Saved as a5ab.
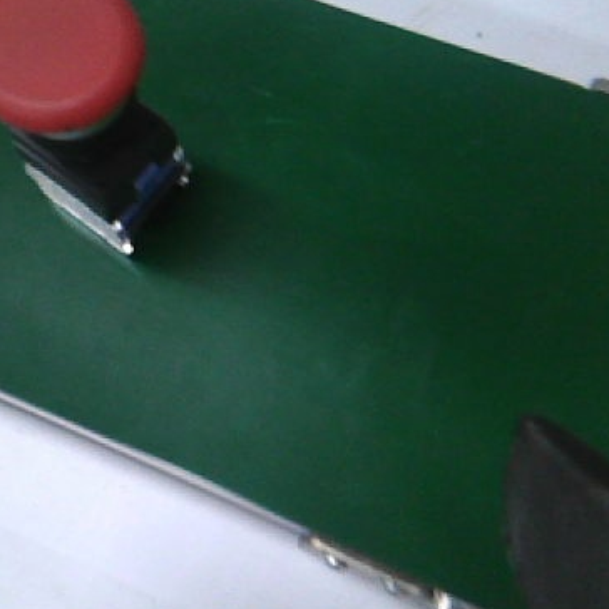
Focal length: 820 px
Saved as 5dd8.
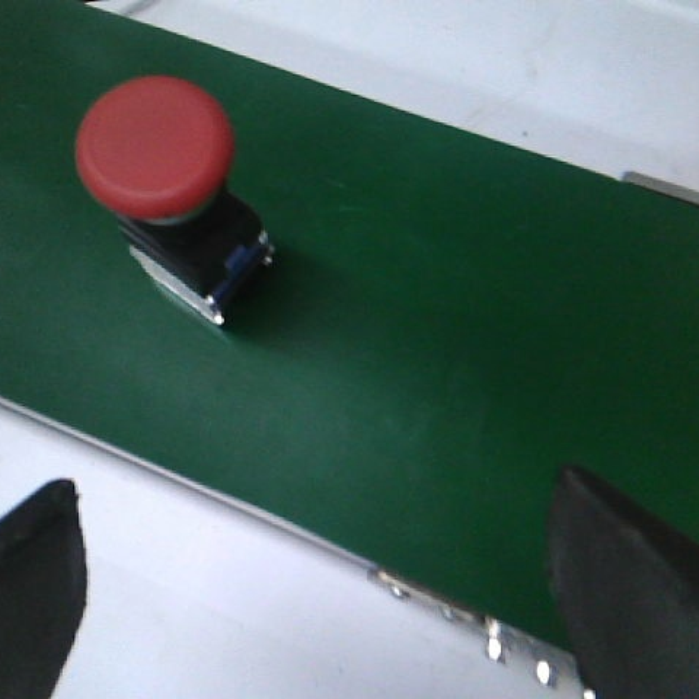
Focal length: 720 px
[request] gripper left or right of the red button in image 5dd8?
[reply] Right.
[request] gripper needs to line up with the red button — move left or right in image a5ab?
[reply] Left.
